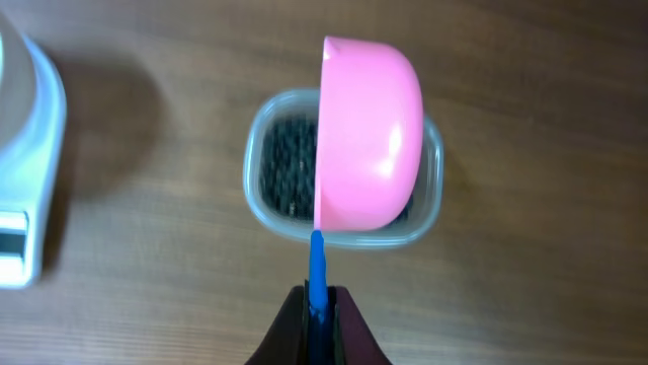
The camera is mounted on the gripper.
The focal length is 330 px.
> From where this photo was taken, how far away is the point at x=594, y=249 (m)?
0.373
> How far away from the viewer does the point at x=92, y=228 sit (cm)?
29.8
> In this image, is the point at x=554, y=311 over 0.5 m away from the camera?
No
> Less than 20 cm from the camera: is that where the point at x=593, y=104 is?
No
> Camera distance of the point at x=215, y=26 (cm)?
33.3
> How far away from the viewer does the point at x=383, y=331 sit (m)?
0.329
